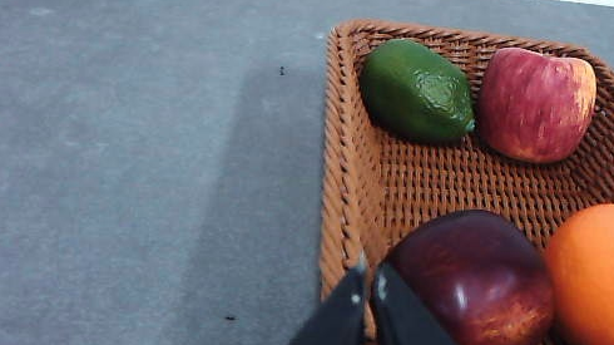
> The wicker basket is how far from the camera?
The depth is 33.6 cm.
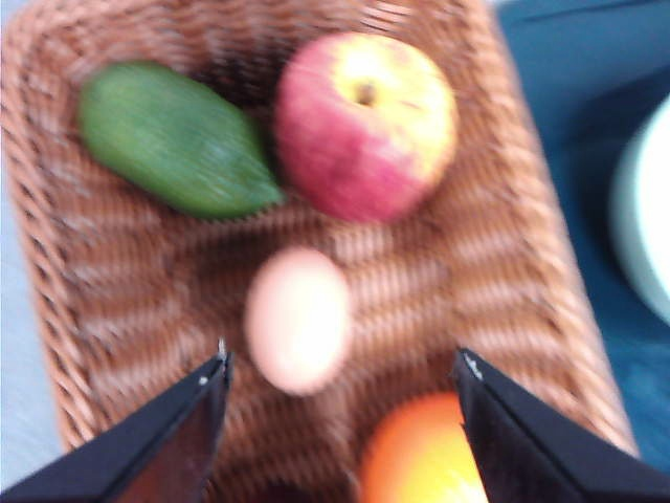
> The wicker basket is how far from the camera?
The depth is 20.8 cm.
